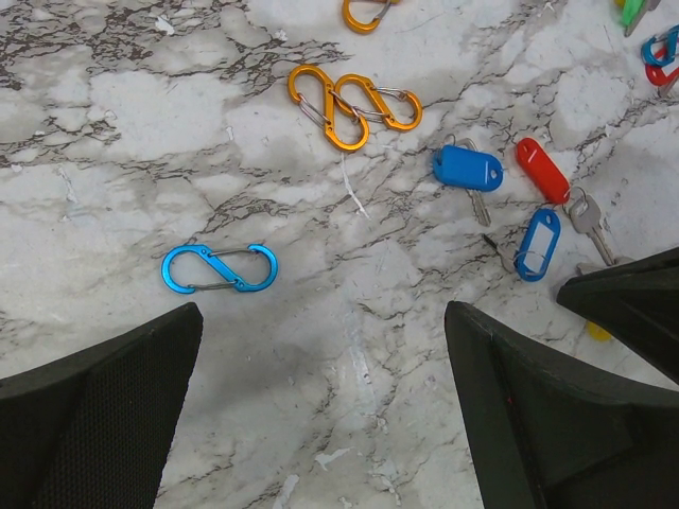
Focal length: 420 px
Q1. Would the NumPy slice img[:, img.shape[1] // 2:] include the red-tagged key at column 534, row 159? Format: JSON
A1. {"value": "yes"}

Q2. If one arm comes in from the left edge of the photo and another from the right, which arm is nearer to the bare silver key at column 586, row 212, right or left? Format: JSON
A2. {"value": "right"}

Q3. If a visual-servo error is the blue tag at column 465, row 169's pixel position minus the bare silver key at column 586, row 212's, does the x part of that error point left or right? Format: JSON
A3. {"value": "left"}

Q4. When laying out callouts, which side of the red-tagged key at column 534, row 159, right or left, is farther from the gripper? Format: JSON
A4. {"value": "right"}

